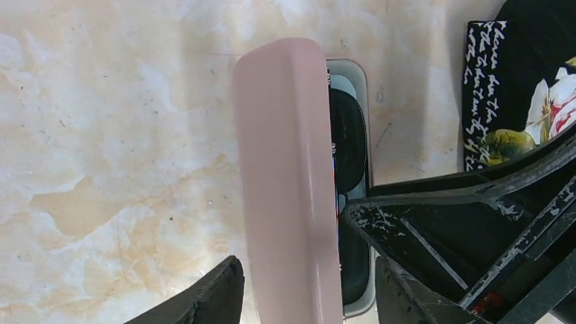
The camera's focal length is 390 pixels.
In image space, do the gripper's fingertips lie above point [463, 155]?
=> no
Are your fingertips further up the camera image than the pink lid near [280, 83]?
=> no
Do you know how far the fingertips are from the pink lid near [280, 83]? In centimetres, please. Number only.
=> 7.1
